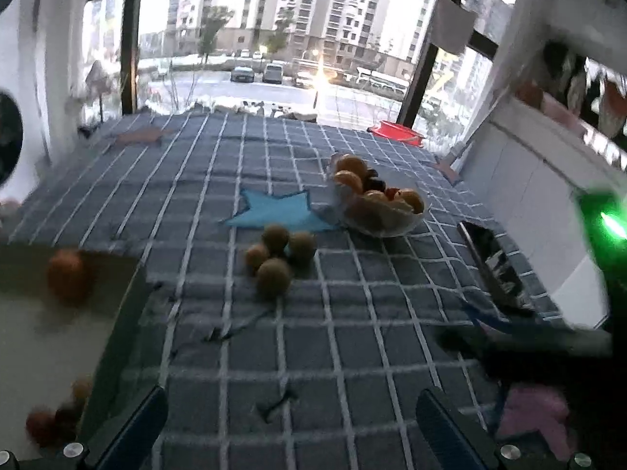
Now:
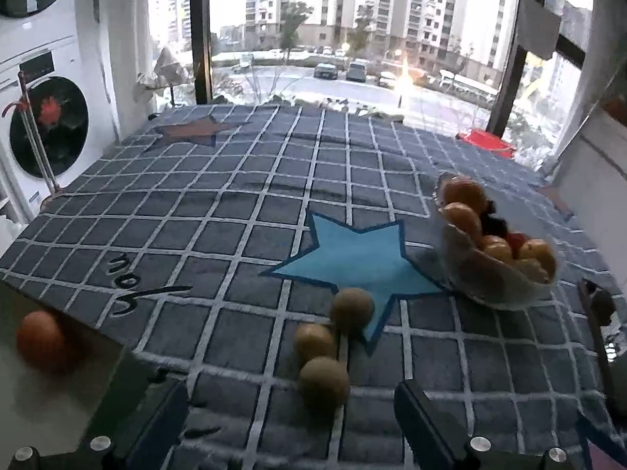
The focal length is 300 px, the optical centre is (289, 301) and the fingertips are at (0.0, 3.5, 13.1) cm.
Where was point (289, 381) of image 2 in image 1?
[244, 279]
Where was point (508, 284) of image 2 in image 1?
[383, 216]
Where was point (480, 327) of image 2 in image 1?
[369, 247]
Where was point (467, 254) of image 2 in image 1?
[352, 200]
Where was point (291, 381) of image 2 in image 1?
[245, 279]
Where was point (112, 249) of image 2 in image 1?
[100, 220]
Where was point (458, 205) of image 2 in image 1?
[345, 172]
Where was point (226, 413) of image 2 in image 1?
[206, 298]
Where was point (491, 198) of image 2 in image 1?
[374, 168]
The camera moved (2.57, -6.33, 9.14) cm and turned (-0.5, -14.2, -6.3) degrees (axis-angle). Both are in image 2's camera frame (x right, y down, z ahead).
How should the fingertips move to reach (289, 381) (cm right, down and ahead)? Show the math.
Match in image 1: (244, 279)
Lens distortion: small
Without the rotation = (244, 279) rotated by (0.5, 14.2, 6.3) degrees = (321, 276)
Shift in y = 276 - 381 = -105 px
Pixels from centre = 276 - 301 = -25 px
Depth = (focal length * move down - pixels from centre * move ahead) / shift = (300 * (-6.33) - (-25) * 9.14) / (-105) = (-1899 - (-228.5)) / (-105) = -1670.5 / (-105) = 15.9 cm
Right of the camera ≈ 0.0 cm
Down from the camera ≈ 4.4 cm
From the fingertips = (right, down, depth) - fingertips = (0.0, 4.4, 15.9) - (0.0, 3.5, 13.1) = (0.0, 0.9, 2.8) cm
Would closing now pinch that exact spot? no
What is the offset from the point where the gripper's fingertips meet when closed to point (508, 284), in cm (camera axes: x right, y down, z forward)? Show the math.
Match in image 1: (383, 216)
Lens distortion: too large to triangulate
Depth by eye ≈ 15.6 cm
Right of the camera ≈ 14.1 cm
Down from the camera ≈ -1.1 cm
From the fingertips = (right, down, depth) - fingertips = (14.1, -1.1, 15.6) - (0.0, 3.5, 13.1) = (14.1, -4.6, 2.5) cm
Would closing now pinch that exact spot? no
